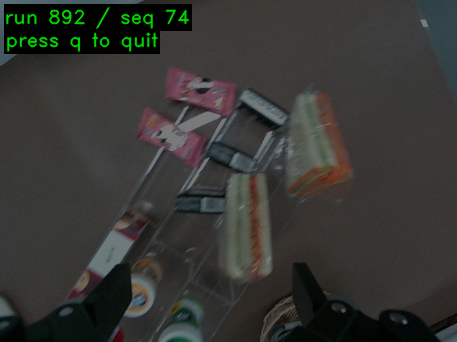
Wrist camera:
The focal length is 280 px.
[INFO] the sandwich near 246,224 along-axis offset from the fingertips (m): 0.183
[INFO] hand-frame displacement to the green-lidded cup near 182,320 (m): left by 0.055, down by 0.164, forward by 0.177
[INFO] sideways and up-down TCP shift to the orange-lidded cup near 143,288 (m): left by 0.115, down by 0.140
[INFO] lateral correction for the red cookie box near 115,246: left
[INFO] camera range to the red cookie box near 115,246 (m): 0.436
